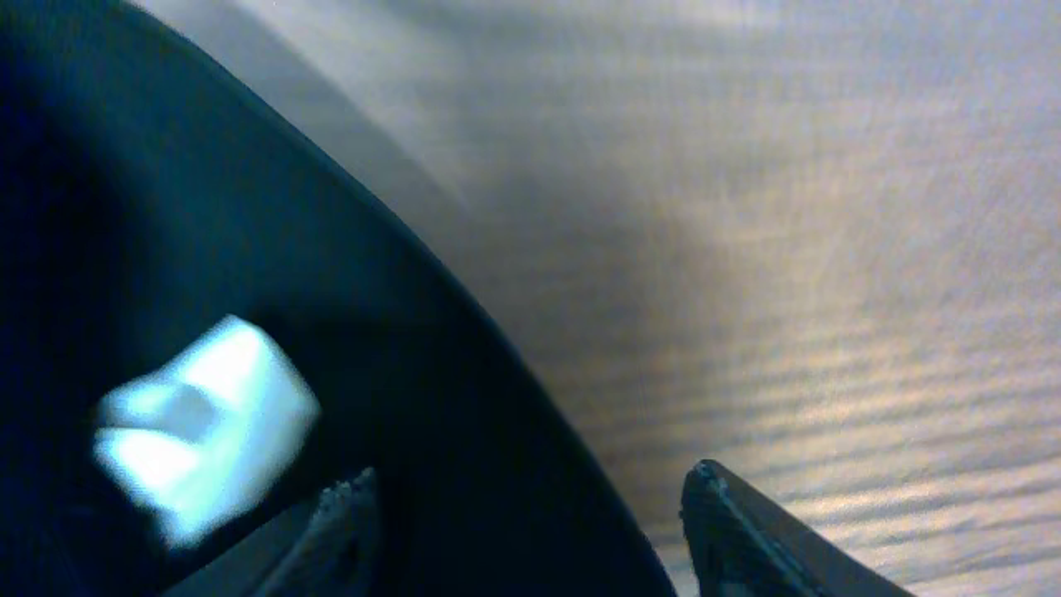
How wide does the white label measure (metres)? 0.045 m
Estimate the camera's range to the white label. Report lengths in metres. 0.110 m
distance from the black fabric at (x=249, y=249) to the white label at (x=198, y=422) (metres)? 0.042 m
Where along the depth axis is the black fabric, counting from the camera (metres)? 0.128 m
